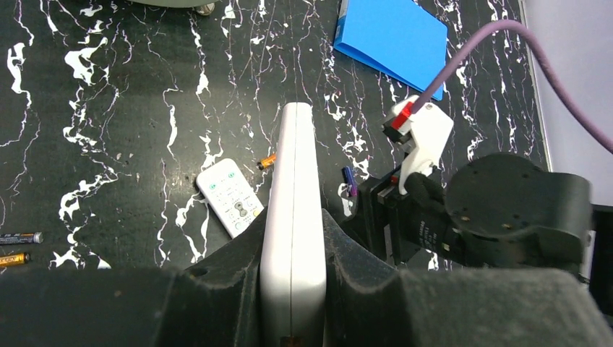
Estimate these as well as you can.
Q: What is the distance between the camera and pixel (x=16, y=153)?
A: Close to 0.296 meters.
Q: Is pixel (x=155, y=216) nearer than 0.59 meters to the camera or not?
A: yes
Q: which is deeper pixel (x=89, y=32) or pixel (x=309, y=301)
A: pixel (x=89, y=32)
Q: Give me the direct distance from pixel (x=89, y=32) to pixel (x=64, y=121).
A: My estimate is 0.102 meters.
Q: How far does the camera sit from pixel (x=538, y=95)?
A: 0.732 meters, roughly.
